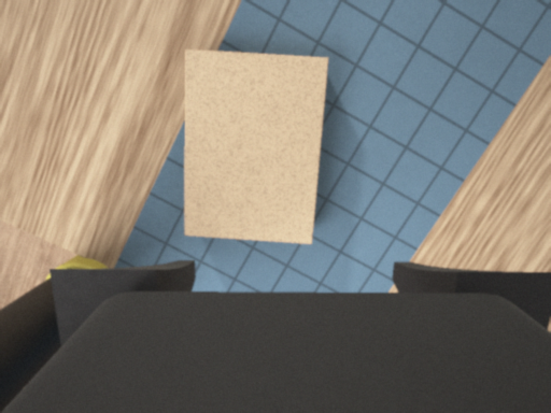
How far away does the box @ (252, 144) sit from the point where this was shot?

About 0.358m.

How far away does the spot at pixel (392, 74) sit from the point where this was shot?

About 0.385m.

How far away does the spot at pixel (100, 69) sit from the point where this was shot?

About 0.393m.

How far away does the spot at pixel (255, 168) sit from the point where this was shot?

About 0.363m.

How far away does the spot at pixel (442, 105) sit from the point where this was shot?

About 0.391m.

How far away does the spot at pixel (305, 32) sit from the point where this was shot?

About 0.378m.

